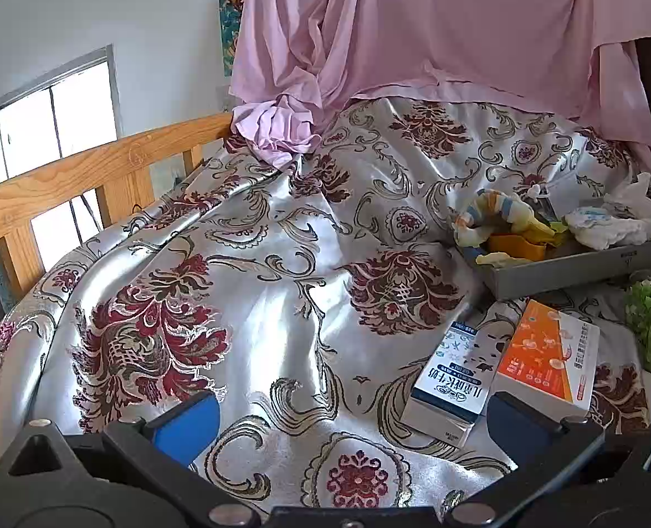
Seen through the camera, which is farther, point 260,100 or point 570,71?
point 260,100

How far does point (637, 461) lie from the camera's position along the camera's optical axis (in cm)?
6.0

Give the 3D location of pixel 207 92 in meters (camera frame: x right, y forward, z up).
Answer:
(-0.408, 1.298, 0.590)

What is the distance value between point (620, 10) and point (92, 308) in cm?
113.2

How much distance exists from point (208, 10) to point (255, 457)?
141.3 centimetres

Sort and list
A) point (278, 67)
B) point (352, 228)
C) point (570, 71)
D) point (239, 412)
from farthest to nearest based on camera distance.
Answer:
1. point (278, 67)
2. point (570, 71)
3. point (352, 228)
4. point (239, 412)

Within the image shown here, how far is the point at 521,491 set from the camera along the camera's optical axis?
5.9 cm

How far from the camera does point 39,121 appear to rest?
154.2 centimetres

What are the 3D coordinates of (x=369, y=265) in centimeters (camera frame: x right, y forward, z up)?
(5.2, 49.8, -0.2)

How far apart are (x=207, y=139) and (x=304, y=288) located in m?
0.578

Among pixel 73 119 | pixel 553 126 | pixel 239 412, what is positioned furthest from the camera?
pixel 73 119

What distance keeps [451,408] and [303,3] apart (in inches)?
47.54

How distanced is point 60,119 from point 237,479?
1.907m

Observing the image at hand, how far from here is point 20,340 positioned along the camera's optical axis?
253 mm

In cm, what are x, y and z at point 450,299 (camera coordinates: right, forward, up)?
(14.1, 45.2, -3.9)

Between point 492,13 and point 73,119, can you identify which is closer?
point 492,13

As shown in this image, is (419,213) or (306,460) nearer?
(306,460)

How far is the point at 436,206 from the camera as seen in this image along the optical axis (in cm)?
64.8

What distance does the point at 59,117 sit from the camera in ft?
4.977

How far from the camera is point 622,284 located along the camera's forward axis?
0.408m

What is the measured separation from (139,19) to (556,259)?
1.554 meters

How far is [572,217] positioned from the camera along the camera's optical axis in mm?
417

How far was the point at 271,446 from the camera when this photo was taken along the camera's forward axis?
0.255m
